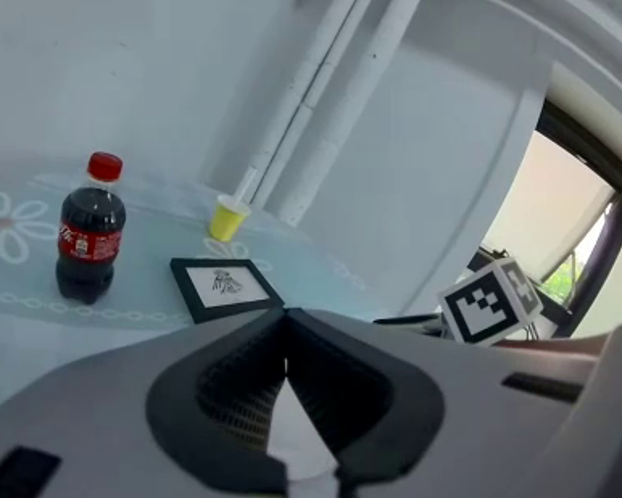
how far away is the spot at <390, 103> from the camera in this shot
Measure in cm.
Roughly 80.0 cm.

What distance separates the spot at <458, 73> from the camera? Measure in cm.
Roughly 71.6 cm.

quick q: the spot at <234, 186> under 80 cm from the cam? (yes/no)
No.

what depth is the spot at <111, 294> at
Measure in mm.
That's 234 mm.

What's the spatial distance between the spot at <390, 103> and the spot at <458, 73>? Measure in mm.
That's roughly 302 mm.

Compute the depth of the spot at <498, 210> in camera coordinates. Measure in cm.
It's 82.1 cm away.

